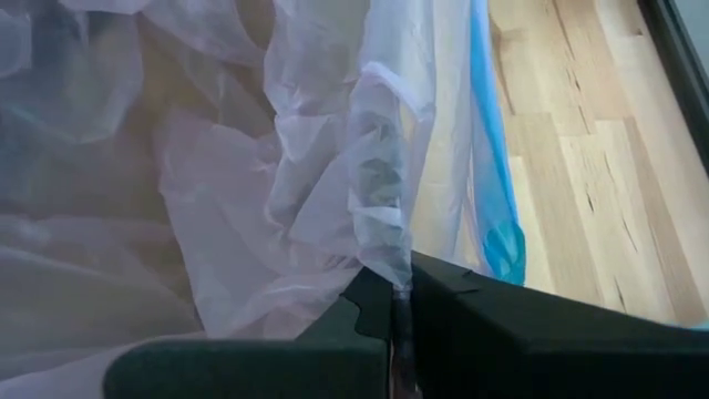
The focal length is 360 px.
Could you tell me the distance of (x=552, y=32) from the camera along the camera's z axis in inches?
16.17

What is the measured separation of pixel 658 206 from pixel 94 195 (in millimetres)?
485

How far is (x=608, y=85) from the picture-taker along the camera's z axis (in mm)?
391

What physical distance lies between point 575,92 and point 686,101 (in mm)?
115

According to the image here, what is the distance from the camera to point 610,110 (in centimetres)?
38.3

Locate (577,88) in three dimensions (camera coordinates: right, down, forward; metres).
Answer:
(0.243, -0.124, 0.390)

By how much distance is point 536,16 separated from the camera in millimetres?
417

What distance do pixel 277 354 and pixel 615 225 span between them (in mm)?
405

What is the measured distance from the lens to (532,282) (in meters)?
0.330

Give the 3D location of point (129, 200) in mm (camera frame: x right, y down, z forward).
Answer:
(-149, -1, 234)

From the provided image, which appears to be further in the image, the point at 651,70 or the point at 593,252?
the point at 651,70

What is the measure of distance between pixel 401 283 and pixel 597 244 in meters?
0.339

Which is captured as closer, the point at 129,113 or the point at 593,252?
the point at 129,113

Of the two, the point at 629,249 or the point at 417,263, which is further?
the point at 629,249

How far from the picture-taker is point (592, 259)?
33.6 centimetres

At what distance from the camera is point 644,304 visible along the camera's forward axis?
325mm

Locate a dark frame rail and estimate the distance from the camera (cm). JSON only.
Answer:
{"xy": [686, 55], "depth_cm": 38.7}

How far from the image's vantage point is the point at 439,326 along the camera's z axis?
6.3 cm
